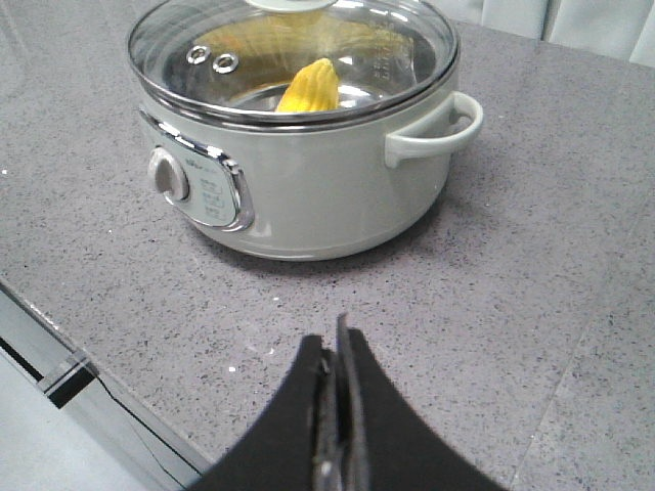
- range delta point x=62, y=179 minus point x=416, y=304: 12.3 cm.
- point x=630, y=220 range from camera: 42.4 cm.
- camera depth of point x=219, y=336: 35.8 cm.
- point x=304, y=320 distance from lens: 36.5 cm.
- point x=209, y=382 depth estimate: 33.3 cm.
- point x=383, y=168 distance from lens: 33.0 cm.
